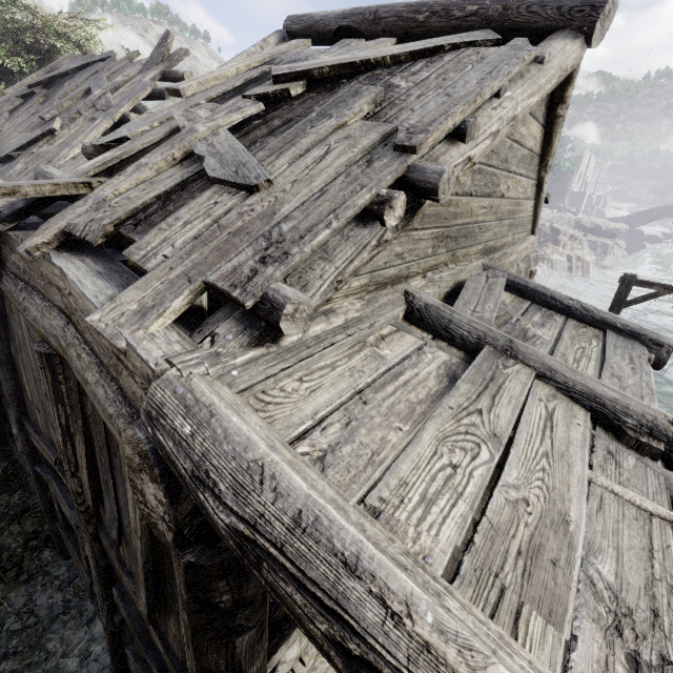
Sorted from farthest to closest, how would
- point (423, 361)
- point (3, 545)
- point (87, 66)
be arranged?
point (87, 66) → point (3, 545) → point (423, 361)

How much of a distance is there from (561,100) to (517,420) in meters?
4.29

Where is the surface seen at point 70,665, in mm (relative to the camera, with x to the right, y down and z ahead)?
(-4438, 5493, 5625)

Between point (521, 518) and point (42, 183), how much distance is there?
4.15 m

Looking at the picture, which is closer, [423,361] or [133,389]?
[133,389]

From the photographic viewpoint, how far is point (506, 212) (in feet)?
16.4

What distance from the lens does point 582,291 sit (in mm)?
25516

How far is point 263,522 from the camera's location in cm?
120

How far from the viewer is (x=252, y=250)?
2.02m

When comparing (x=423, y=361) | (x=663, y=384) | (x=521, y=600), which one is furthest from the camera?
(x=663, y=384)

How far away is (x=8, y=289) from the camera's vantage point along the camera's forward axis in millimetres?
3234

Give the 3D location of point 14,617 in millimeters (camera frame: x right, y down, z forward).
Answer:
(-5758, 5025, 6012)

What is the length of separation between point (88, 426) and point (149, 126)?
3273mm

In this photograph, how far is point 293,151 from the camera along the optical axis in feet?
8.57

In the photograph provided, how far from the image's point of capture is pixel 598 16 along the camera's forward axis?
11.0 ft

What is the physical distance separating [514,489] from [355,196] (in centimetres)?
191

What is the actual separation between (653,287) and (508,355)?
9120 mm

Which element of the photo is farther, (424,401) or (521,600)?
(424,401)

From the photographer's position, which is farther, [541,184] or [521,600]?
[541,184]

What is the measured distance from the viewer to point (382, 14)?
479 cm

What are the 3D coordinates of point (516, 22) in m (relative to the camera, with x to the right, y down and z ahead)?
(2.03, -3.54, 3.79)

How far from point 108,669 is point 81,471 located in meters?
5.02

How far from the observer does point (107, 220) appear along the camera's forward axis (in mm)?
2533
